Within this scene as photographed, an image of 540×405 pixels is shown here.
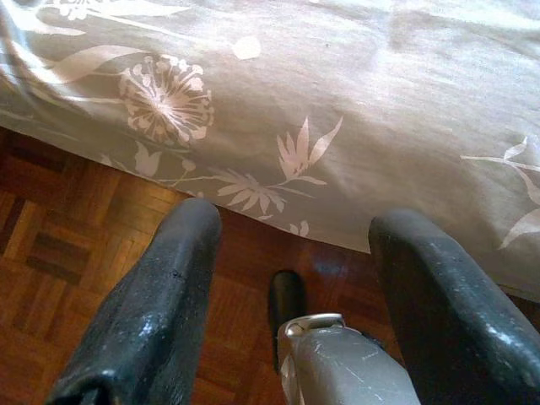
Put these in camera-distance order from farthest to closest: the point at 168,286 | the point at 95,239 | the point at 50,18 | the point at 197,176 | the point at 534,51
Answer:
1. the point at 95,239
2. the point at 197,176
3. the point at 50,18
4. the point at 534,51
5. the point at 168,286

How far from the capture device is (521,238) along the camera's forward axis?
20.4 cm

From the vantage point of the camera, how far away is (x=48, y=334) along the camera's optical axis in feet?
2.306

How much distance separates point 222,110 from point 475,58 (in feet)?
0.459

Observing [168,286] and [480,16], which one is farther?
[480,16]

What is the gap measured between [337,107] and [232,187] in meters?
0.115

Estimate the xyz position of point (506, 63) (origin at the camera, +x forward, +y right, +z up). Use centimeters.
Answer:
(17.0, 12.0, 7.0)

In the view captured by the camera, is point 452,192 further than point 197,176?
No

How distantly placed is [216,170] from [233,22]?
10.1 centimetres

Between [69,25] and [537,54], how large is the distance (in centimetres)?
26.1

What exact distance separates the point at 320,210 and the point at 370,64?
0.351ft

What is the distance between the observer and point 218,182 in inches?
10.52

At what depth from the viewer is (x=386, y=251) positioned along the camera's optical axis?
9.3cm

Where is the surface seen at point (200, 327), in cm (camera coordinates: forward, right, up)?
(7.4, -1.5, -2.8)

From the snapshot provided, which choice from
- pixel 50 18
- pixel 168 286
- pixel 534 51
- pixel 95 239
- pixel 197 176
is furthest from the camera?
pixel 95 239

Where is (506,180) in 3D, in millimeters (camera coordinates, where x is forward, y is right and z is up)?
(182, 128, 11)

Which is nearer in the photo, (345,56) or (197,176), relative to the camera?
(345,56)

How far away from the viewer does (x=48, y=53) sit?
0.707 feet

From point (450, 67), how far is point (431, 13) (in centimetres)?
3.0

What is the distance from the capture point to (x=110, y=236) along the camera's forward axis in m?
0.707

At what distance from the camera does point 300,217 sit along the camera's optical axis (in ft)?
0.885

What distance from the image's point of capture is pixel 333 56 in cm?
18.2

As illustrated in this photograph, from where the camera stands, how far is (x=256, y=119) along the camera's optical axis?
0.204 meters
